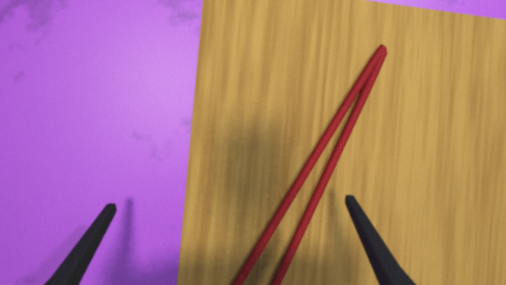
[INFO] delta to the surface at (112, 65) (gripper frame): Left: 5.7 centimeters, up: 4.6 centimeters, forward: 4.3 centimeters.
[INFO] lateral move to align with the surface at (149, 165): Left: 4.0 centimeters.
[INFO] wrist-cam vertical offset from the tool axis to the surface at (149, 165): Up: 0.2 centimeters.
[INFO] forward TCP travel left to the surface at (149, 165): 2.5 centimeters.
